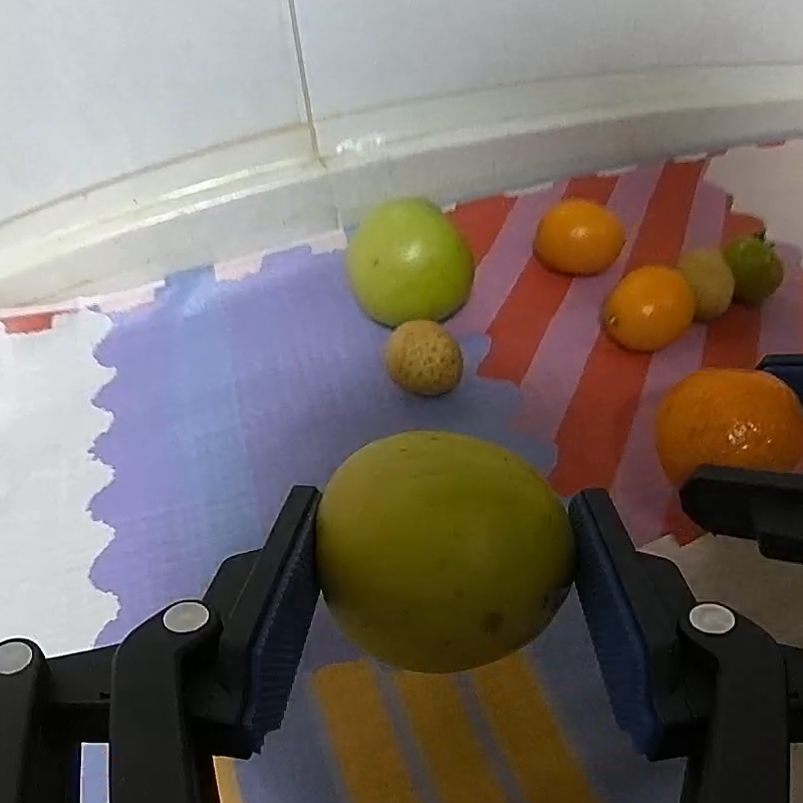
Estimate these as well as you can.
- Estimate the large yellow-green fruit at <446, 557>'s real width, not how big it looks in the image.
- 46mm
- depth of the green apple at <407, 263>
- 216mm
- What depth would a depth sensor at the camera report for the small green fruit at <753, 258>?
- 230mm
